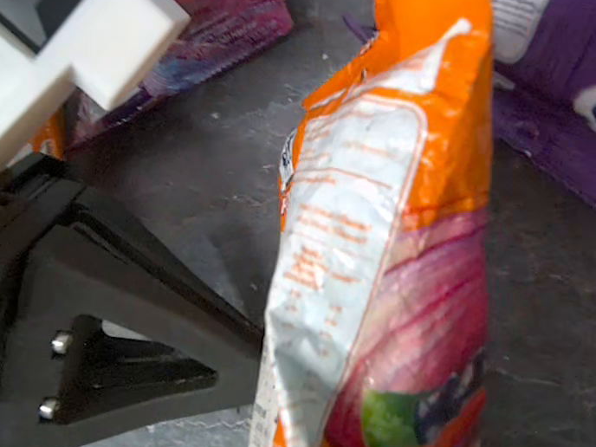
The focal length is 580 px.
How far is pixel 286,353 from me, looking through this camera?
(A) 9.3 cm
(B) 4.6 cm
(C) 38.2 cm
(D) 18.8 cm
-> A
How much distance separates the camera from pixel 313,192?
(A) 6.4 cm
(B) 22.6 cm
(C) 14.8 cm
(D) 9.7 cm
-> D
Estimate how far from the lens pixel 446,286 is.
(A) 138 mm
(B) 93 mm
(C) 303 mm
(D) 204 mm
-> B
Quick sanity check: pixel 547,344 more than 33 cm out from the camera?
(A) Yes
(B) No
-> B
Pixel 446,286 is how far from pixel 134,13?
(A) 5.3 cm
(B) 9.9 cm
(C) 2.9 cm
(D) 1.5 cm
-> B
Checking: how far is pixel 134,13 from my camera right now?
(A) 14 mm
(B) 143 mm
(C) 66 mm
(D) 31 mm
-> B
